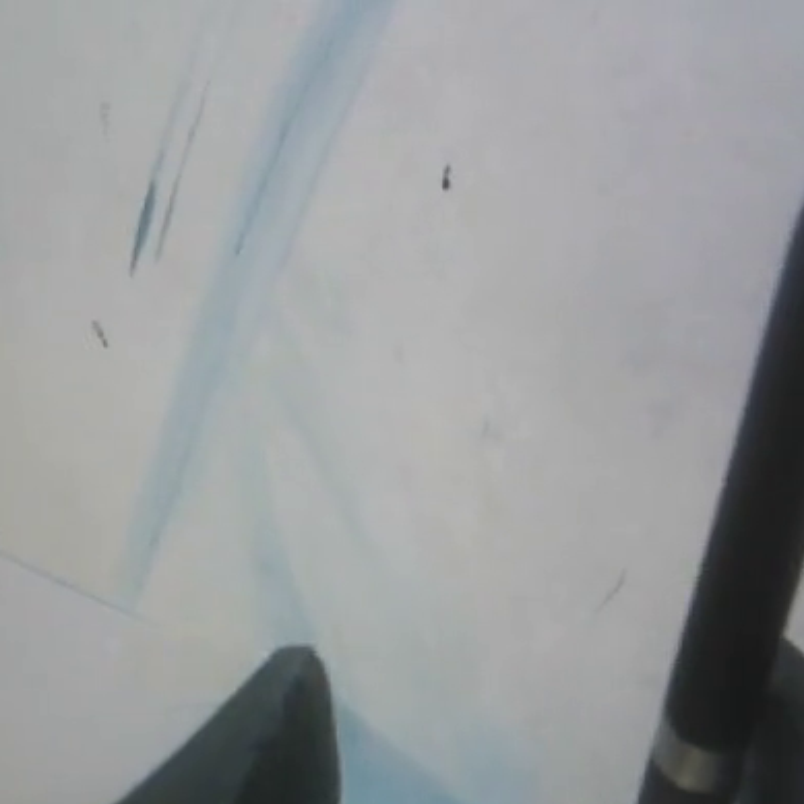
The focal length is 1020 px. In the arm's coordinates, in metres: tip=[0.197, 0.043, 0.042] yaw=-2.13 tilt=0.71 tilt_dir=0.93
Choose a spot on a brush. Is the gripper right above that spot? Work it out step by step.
Brush: at (759, 532)
Going straight down, the gripper lands at: (672, 633)
Gap right in the picture: about 0.028 m
Gap up in the picture: about 0.034 m
Picture right, in the arm's axes = (cos(yaw), sin(yaw)) = (cos(-2.13), sin(-2.13)) = (-0.531, -0.848)
Picture up, in the arm's axes = (-sin(yaw), cos(yaw)) = (0.848, -0.531)
Move = gap right * picture right + gap up * picture up = 0.028 * (-0.531, -0.848) + 0.034 * (0.848, -0.531) = (0.014, -0.042) m
Target = tip + move = (0.197, 0.043) + (0.014, -0.042) = (0.211, 0.001) m
Length of the move = sqrt(0.014^2 + (-0.042)^2) = 0.044 m
Lined up (within 0.02 m)? 0.044 >= 0.02, so no
